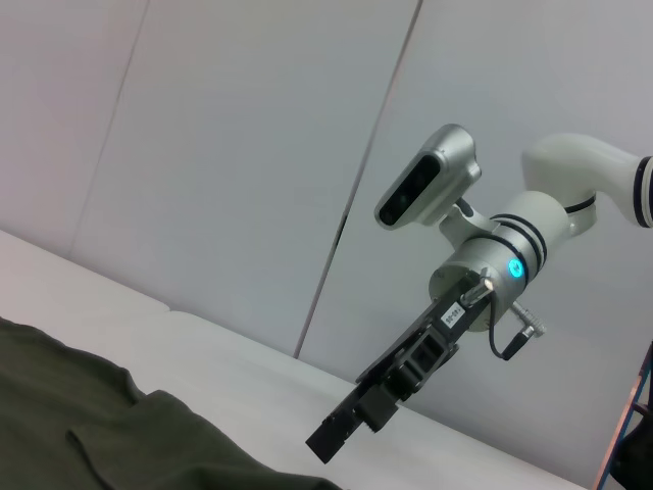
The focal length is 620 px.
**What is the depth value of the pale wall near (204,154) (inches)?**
35.3

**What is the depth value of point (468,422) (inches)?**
31.0

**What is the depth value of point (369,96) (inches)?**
32.8

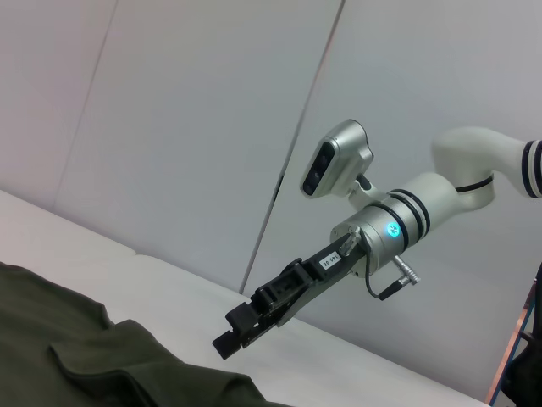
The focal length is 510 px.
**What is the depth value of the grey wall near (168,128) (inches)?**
35.2

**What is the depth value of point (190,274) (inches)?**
34.0

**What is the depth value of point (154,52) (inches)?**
35.6

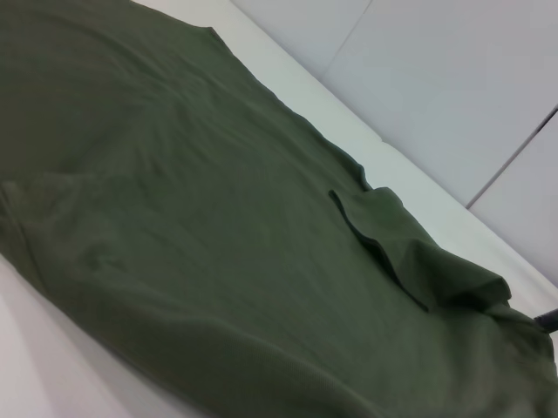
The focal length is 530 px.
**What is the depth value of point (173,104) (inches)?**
19.8

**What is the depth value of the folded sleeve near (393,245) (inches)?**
19.8

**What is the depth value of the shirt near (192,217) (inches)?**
14.2

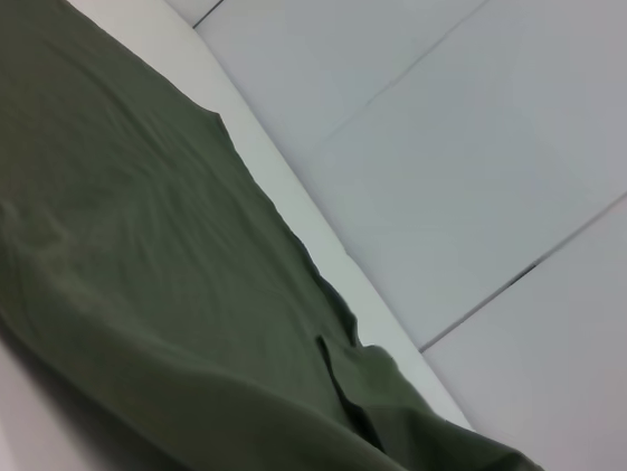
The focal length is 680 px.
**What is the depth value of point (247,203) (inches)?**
27.4

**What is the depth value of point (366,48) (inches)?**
46.3

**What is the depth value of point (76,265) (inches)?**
13.4

